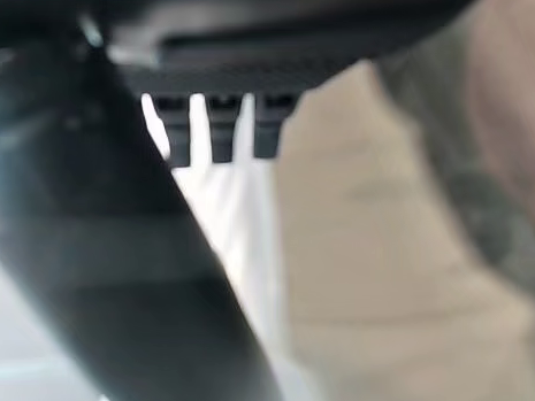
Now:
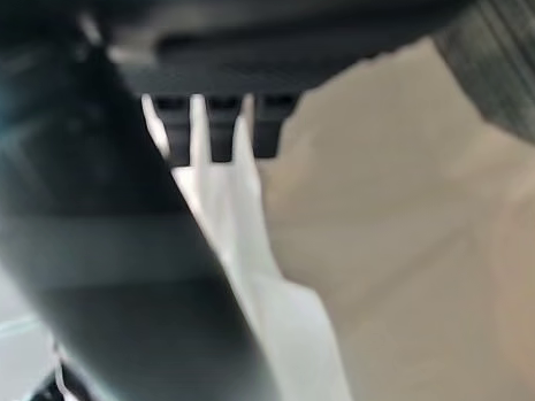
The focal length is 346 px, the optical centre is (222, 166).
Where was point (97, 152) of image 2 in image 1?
on the gripper
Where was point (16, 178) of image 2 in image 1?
on the gripper
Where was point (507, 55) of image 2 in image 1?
[534, 225]
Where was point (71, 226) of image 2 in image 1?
on the gripper
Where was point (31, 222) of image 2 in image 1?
on the gripper
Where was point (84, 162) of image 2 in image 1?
on the gripper
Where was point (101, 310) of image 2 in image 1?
on the gripper
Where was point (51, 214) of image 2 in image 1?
on the gripper
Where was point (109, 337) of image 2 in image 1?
on the gripper
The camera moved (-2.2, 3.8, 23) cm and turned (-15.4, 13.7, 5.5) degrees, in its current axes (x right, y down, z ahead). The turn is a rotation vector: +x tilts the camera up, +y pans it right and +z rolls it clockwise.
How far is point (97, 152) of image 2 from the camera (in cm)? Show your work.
In image 1: it moves with the camera, so can't triangulate
Depth ≈ 6.1 cm
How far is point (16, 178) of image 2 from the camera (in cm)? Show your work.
In image 1: it moves with the camera, so can't triangulate
Depth ≈ 5.9 cm
